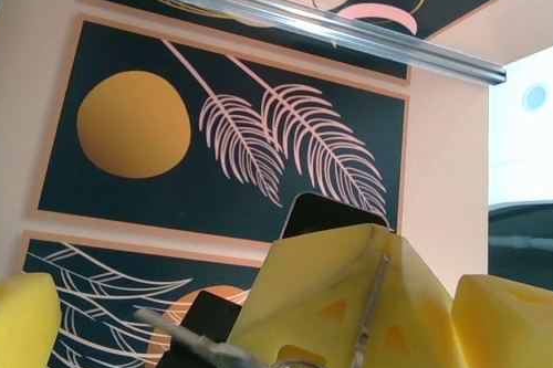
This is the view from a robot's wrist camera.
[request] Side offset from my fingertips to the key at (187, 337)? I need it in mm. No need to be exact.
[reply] My estimate is 21 millimeters to the left.
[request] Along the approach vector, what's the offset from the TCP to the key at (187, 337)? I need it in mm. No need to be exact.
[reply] It's 28 millimeters.
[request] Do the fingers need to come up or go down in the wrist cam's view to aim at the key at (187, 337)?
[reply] Down in the wrist-cam view.
